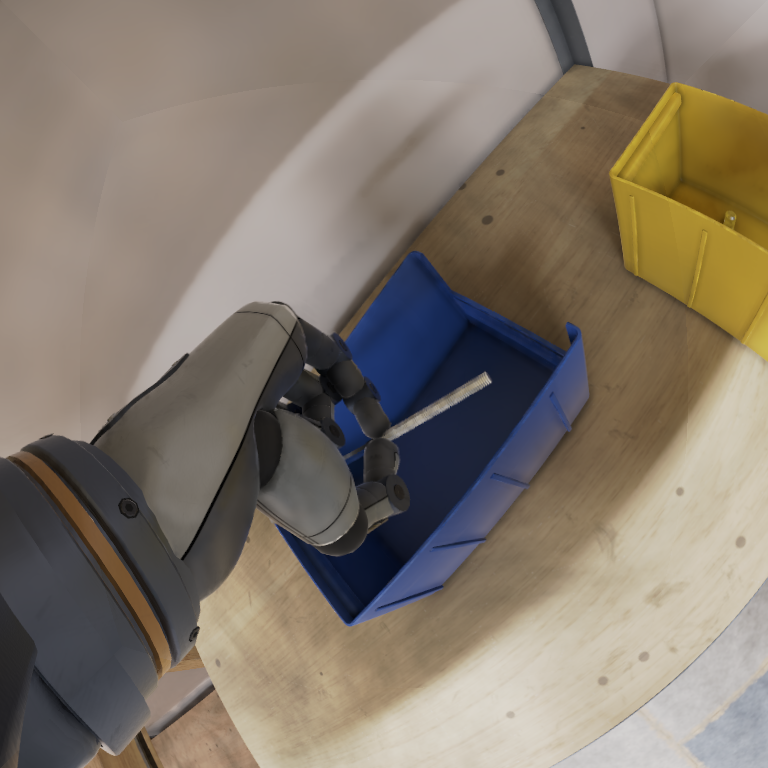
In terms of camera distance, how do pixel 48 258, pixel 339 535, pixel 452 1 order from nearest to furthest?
pixel 339 535 → pixel 48 258 → pixel 452 1

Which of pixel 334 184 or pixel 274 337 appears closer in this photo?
pixel 274 337

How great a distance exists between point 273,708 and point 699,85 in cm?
144.9

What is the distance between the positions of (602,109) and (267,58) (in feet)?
1.361

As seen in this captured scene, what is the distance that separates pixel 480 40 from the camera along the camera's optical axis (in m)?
0.331

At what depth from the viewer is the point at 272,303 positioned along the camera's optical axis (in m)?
0.134

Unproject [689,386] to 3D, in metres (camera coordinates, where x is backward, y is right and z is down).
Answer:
(-0.249, 0.250, 0.002)

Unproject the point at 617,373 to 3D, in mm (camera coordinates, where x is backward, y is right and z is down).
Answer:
(-289, 199, -9)

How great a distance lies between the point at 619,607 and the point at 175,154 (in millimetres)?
520

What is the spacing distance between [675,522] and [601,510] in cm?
6.4

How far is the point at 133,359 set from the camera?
1.123ft

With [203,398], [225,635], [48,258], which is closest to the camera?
[203,398]

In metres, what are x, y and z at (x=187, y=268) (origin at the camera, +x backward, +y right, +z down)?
(-0.328, -0.189, -0.111)

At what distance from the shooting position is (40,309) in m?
0.251

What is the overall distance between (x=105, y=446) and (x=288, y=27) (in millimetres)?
371

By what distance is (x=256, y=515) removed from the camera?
46.9 cm

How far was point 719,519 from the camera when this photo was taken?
8.08 inches

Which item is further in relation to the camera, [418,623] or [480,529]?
[418,623]

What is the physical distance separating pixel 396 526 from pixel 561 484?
0.522 feet

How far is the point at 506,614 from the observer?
0.905 ft

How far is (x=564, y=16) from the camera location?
13.06 inches

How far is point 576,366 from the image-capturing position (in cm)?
21.9

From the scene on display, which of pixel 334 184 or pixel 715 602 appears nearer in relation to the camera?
pixel 715 602
